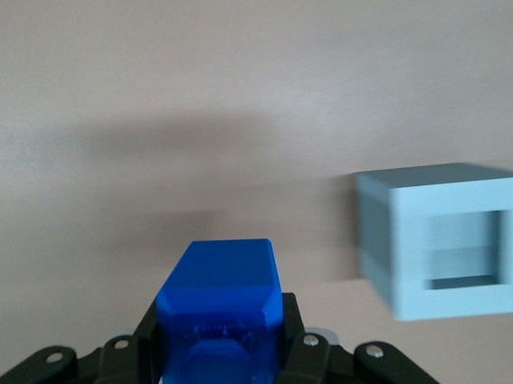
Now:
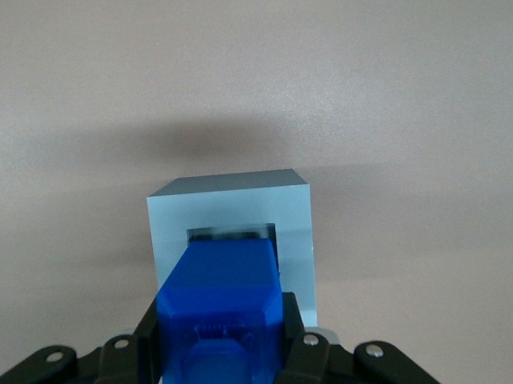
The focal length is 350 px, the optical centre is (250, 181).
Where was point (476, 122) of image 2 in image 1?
out of view
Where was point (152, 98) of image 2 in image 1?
[333, 101]
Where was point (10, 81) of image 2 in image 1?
[202, 86]
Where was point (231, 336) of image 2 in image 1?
on the gripper
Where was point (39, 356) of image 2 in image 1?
on the gripper
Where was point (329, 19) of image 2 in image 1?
[499, 27]
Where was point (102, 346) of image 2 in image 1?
on the gripper
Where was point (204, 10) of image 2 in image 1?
[385, 20]
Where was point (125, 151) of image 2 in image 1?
[306, 149]
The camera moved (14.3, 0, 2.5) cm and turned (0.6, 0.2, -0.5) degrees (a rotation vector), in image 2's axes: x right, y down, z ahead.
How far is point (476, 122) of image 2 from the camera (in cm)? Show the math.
Match in image 1: out of view, so can't triangulate
Depth ≈ 26.6 cm
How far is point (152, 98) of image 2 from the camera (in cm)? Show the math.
Match in image 1: (333, 101)
Lens distortion: small
Without the rotation = (333, 101) rotated by (-0.6, -0.2, 0.5) degrees = (332, 106)
Disparity in x = 332 − 152 = 180 px
Pixels from centre = 332 − 250 = 82 px
Depth = (focal length × move right − pixels from centre × move ahead) ÷ disparity = (350 × 14.3 − 82 × 2.5) ÷ 180 = (5005 − 205) ÷ 180 = 4800 ÷ 180 = 26.7 cm
